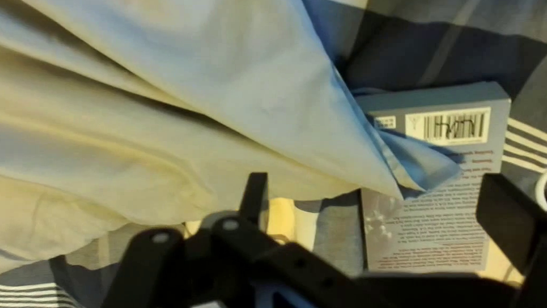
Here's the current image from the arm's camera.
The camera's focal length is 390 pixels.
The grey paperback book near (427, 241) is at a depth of 32.6 centimetres.
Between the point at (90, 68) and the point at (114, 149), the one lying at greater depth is the point at (114, 149).
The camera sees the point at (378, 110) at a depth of 27.0 centimetres.
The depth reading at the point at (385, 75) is 27.6 centimetres.
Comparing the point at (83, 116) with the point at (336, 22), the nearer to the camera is the point at (336, 22).
